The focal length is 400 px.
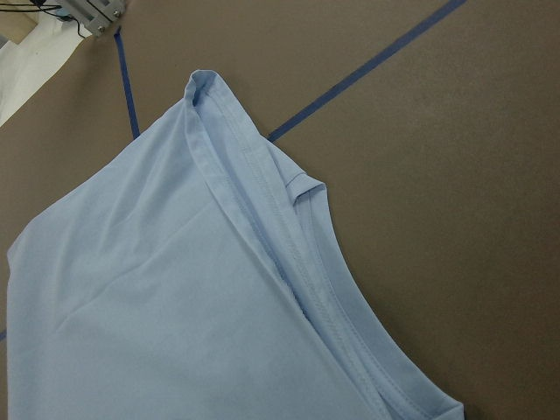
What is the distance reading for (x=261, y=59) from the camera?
0.391m

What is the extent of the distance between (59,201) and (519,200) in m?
0.462

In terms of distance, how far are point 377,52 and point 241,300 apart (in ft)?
0.715

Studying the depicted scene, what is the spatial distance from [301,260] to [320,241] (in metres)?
0.019

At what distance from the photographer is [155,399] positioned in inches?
11.82

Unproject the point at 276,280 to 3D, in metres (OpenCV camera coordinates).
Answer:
(-0.004, 0.050, 0.279)

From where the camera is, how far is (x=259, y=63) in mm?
391

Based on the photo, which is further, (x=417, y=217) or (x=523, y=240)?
(x=417, y=217)

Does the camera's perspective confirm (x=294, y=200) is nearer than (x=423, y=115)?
No

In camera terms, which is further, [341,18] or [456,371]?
[341,18]

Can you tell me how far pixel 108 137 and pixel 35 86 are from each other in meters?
0.669

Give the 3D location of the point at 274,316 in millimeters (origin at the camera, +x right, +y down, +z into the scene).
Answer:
(-5, 73, 275)

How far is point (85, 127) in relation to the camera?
1.706 feet

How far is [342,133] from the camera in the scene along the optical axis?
0.307 metres

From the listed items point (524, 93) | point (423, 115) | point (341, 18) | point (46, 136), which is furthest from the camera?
point (46, 136)

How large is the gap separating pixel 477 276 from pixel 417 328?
1.71 inches

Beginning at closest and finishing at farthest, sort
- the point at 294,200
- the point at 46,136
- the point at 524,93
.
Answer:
the point at 524,93 < the point at 294,200 < the point at 46,136

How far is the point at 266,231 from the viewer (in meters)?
0.299

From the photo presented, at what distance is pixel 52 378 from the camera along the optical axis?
367mm

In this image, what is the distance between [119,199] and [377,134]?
270 mm

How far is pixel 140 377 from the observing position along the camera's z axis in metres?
0.315

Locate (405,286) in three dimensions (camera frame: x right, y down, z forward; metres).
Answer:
(0.074, 0.046, 0.240)

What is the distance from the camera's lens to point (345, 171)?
29.3 centimetres
